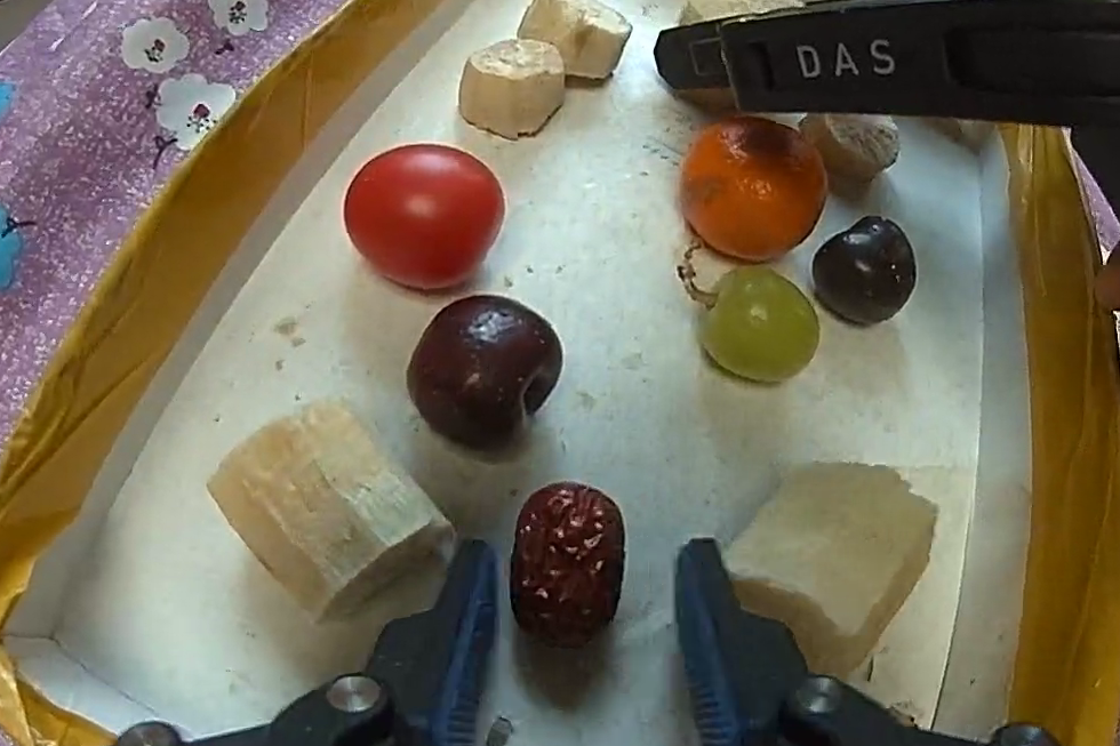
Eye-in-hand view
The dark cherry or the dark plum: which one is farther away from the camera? dark cherry
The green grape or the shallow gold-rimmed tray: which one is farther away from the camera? green grape
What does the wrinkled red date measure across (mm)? 20
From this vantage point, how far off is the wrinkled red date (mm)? 117
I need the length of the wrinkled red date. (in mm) 29
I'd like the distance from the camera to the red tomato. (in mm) 130
